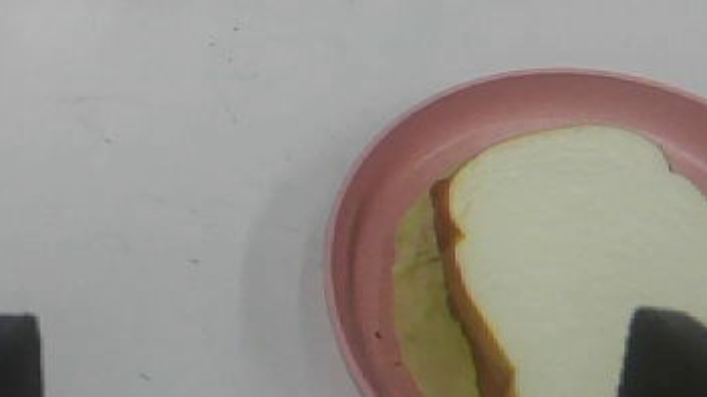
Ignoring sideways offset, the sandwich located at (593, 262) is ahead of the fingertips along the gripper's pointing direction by 213 mm.
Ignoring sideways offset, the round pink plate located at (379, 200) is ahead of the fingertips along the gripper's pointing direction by 281 mm.
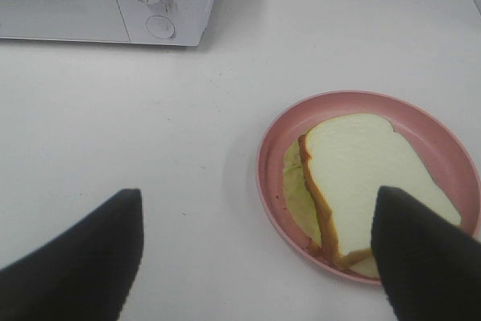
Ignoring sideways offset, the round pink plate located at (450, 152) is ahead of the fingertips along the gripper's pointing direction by 264 mm.
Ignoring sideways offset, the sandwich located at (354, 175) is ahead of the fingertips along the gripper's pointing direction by 206 mm.
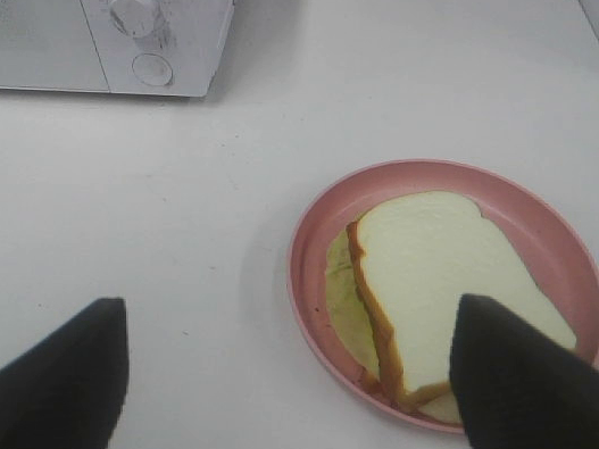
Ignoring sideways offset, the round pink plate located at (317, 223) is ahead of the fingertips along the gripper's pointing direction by 284 mm.
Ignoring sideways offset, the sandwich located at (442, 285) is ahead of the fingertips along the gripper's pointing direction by 201 mm.
